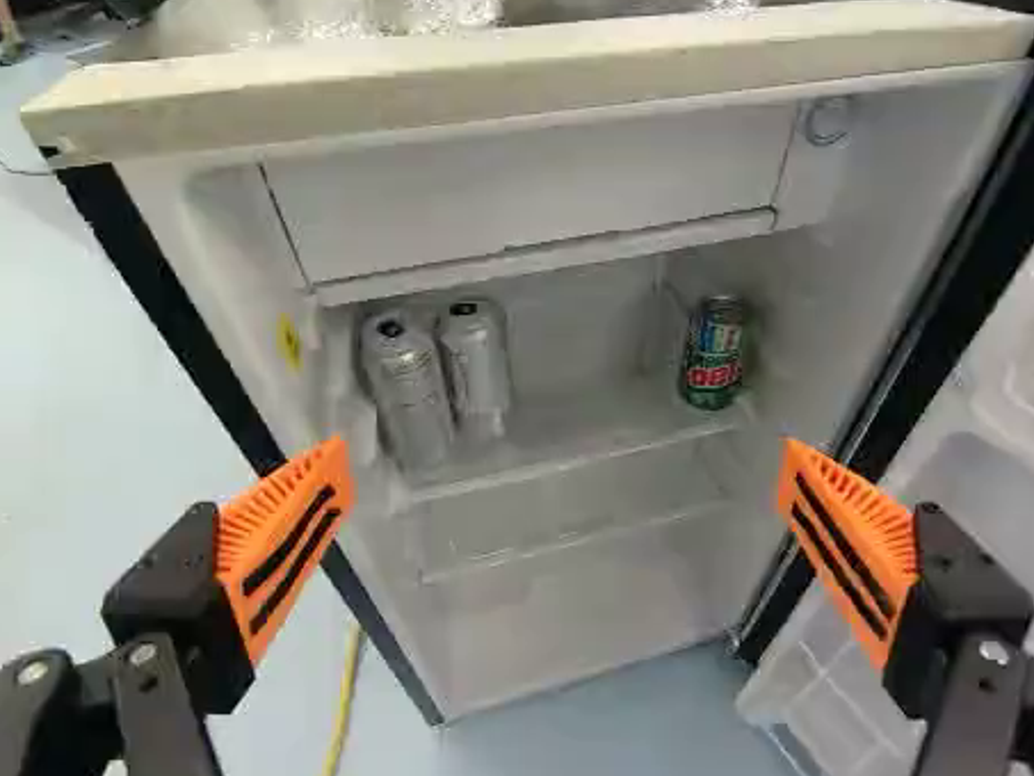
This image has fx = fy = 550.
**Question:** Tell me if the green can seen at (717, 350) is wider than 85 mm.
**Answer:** no

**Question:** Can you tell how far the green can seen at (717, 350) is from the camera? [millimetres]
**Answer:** 524

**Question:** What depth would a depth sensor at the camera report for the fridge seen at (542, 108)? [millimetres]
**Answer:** 225

